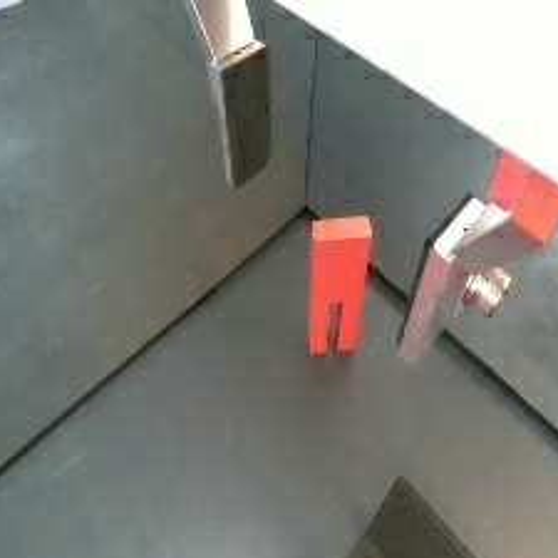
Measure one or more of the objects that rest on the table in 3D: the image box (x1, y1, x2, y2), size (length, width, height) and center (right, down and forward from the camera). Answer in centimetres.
1. red block: [310, 216, 372, 355]; [4.1, 1.6, 10.1]; [4.3, 1.8, 29.7] cm

